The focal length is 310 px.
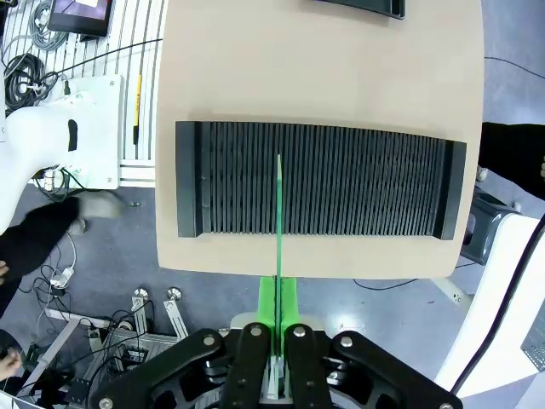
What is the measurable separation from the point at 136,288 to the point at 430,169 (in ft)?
4.95

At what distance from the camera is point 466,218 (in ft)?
1.75

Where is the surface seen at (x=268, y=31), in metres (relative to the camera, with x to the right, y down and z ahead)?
(-0.004, -0.290, 0.429)

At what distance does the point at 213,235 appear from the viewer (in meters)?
0.51

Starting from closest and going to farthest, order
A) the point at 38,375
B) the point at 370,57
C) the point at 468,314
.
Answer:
the point at 370,57, the point at 468,314, the point at 38,375

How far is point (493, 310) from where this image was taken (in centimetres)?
61.8

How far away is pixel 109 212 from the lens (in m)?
1.33

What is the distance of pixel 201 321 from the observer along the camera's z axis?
1.58 meters

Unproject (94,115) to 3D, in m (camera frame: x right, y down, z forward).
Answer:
(-0.355, -0.194, 0.516)

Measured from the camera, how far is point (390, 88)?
462mm

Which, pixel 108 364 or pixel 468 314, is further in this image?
pixel 108 364

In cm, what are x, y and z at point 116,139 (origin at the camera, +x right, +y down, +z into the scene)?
(-32.8, -15.5, 57.3)

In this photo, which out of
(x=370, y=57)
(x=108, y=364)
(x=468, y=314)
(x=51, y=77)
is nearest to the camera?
(x=370, y=57)

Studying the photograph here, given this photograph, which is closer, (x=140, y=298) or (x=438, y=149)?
(x=438, y=149)

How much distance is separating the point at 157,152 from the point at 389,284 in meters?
1.50

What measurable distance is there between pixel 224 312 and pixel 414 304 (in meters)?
1.13

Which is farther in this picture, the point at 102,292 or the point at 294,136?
the point at 102,292

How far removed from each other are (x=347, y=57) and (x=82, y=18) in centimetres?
53.9

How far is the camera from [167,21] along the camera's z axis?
1.355 ft

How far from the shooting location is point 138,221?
55.53 inches

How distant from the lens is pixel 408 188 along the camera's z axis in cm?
48.8

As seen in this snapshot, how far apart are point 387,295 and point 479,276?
2.106ft

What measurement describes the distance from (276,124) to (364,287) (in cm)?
135.9
